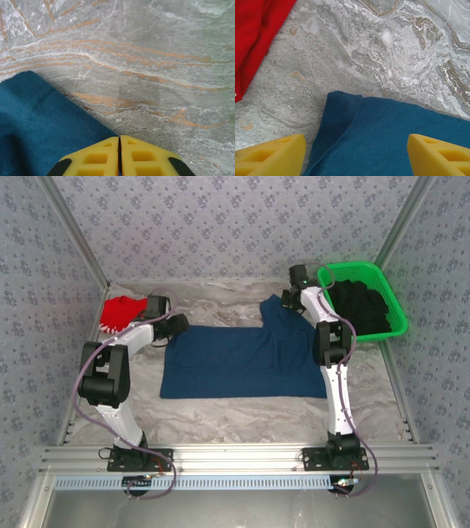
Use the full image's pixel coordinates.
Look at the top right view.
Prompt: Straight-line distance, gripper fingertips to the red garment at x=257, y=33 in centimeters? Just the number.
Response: 12

